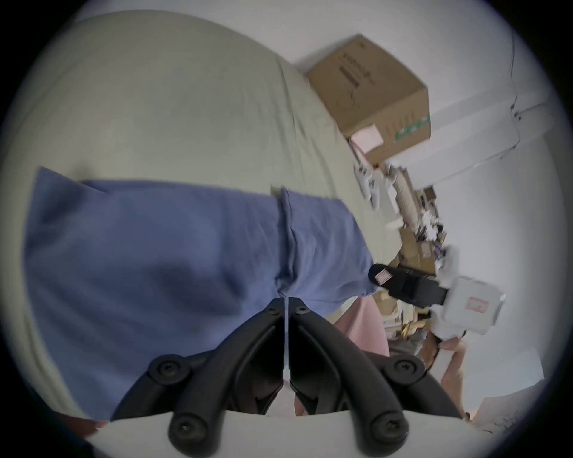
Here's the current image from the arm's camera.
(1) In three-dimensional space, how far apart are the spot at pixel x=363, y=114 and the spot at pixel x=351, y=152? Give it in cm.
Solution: 21.2 cm
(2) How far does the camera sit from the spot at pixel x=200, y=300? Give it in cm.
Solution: 11.5 cm
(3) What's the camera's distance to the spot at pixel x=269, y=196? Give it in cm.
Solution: 20.5 cm
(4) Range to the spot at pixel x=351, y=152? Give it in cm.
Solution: 66.0 cm
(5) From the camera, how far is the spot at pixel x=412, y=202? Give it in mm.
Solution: 1017 mm
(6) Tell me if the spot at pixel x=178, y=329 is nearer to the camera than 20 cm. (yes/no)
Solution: Yes
